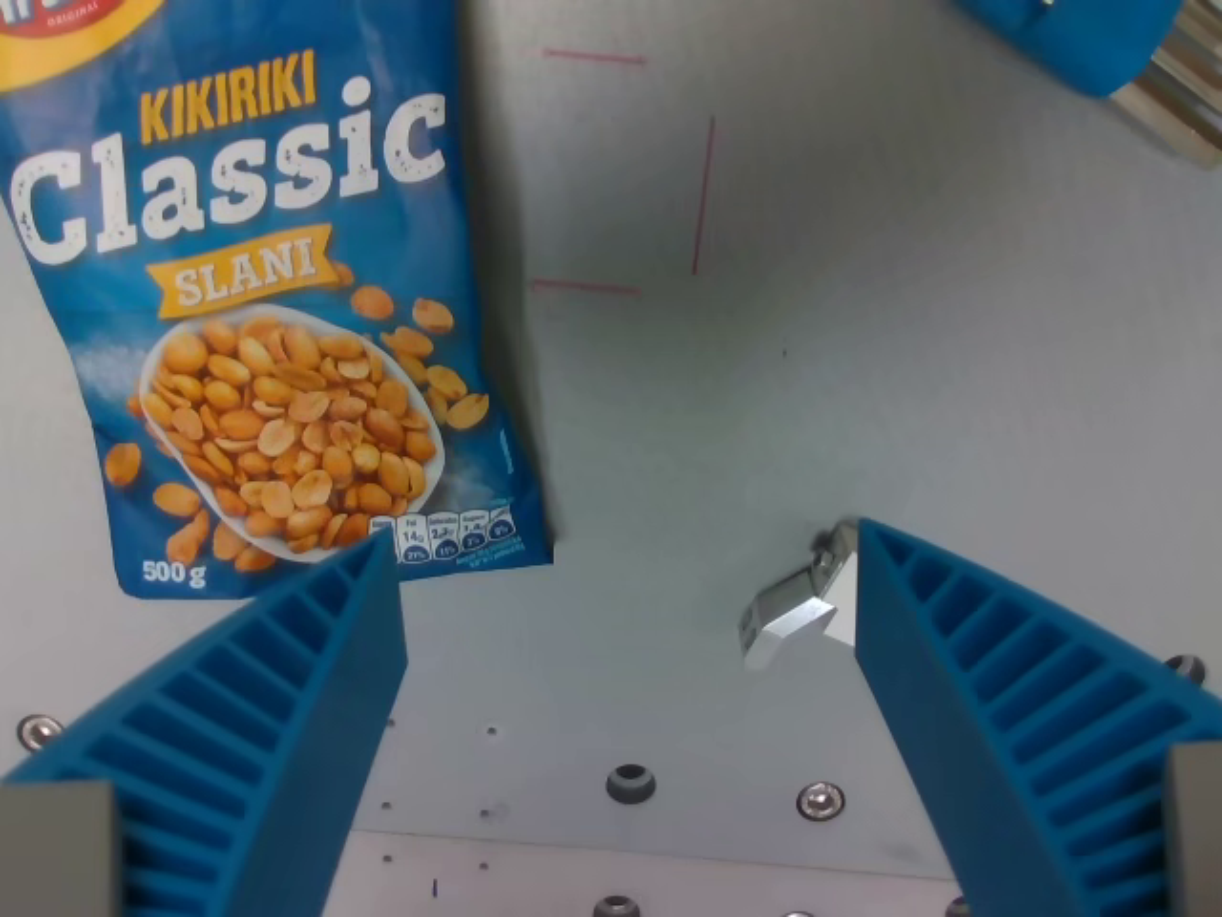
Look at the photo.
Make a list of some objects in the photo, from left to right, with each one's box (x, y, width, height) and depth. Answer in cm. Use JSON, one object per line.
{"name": "blue peanut bag", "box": [0, 0, 550, 598], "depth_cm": 30.8}
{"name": "small silver metal part", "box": [17, 714, 46, 39], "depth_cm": 41.7}
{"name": "small silver metal part", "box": [605, 764, 52, 42], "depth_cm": 43.3}
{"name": "small silver metal part", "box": [739, 520, 118, 151], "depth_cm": 37.5}
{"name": "small silver metal part", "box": [796, 781, 50, 40], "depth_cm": 43.8}
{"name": "small silver metal part", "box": [1165, 655, 42, 31], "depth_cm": 41.4}

